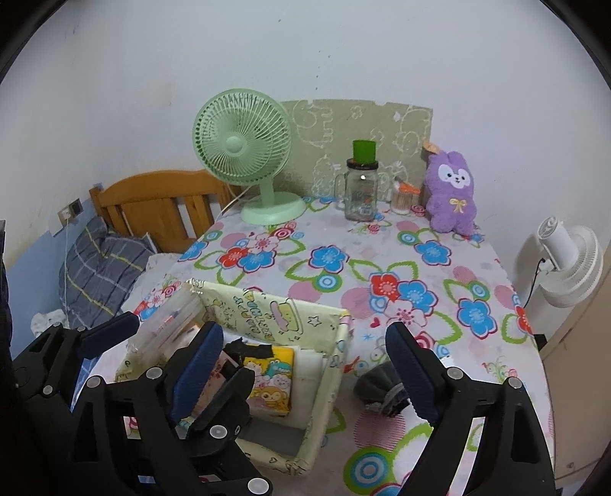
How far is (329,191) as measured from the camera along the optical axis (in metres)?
0.66

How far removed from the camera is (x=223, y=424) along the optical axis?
3.01 inches

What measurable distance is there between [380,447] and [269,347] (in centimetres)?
16.5

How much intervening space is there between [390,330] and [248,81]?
0.69m

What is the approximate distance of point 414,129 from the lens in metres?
0.49

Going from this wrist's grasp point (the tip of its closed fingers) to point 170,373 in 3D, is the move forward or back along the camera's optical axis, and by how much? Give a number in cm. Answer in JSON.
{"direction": "back", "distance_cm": 5.6}

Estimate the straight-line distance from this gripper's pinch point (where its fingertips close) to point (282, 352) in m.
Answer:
0.11

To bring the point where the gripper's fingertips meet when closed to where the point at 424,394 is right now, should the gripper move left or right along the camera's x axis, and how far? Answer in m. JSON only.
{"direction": "right", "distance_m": 0.045}

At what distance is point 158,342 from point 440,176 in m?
0.62

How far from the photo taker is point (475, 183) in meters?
0.52

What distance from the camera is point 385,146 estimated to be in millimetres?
543

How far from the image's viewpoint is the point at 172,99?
0.55 metres

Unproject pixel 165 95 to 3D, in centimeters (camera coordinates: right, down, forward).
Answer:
(-46.6, -55.9, 54.0)

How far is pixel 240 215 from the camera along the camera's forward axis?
2.009ft

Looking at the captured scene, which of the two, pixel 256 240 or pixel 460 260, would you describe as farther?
pixel 256 240

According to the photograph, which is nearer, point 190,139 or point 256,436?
point 256,436

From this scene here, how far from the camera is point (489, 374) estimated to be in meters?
0.22

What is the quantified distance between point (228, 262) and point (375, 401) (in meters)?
0.36

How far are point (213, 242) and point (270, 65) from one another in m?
0.50

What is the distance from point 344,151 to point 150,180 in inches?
28.13

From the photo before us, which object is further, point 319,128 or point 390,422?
point 319,128

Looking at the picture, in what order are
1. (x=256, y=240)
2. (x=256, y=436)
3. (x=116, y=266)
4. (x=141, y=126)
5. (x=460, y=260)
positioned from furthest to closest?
(x=116, y=266), (x=141, y=126), (x=256, y=240), (x=460, y=260), (x=256, y=436)

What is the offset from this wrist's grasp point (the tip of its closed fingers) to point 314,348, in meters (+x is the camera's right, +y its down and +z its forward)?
(0.011, 0.061, 0.123)

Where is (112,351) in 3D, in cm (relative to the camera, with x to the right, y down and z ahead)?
(-32.5, 15.4, 27.8)

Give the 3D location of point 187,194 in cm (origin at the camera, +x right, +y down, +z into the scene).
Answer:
(-40.9, -23.8, 73.3)

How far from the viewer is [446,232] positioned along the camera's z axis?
1.594 feet

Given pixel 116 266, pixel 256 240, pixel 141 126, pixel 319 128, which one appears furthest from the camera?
pixel 116 266
